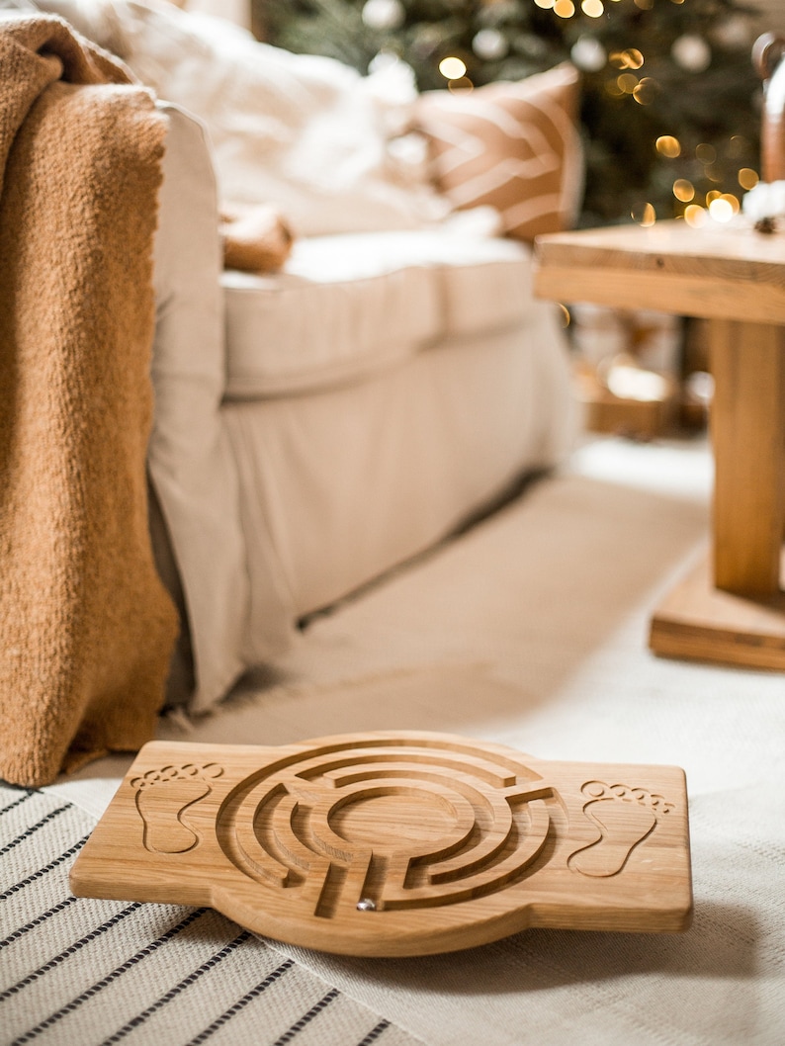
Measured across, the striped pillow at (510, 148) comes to 0.49 metres.
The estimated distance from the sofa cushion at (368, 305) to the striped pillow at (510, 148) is 1.26 metres.
